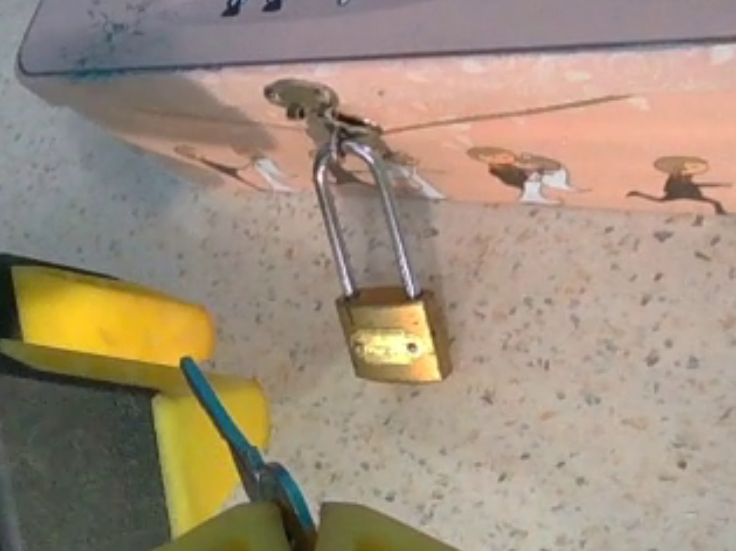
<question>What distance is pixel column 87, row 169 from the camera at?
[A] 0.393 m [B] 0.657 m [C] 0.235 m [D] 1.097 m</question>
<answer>[A]</answer>
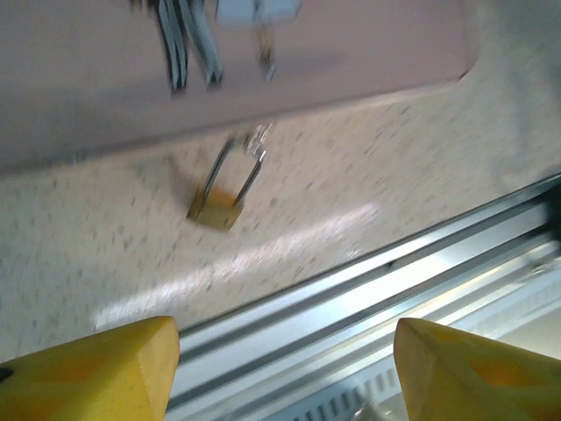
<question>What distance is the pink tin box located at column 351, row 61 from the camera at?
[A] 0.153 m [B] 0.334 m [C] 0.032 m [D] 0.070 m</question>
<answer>[A]</answer>
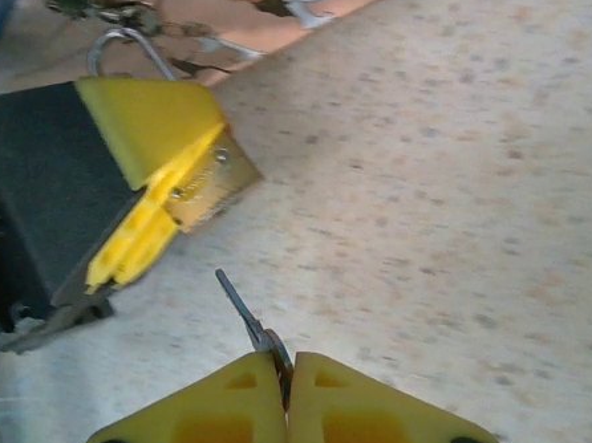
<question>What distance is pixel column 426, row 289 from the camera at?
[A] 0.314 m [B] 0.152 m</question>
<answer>[B]</answer>
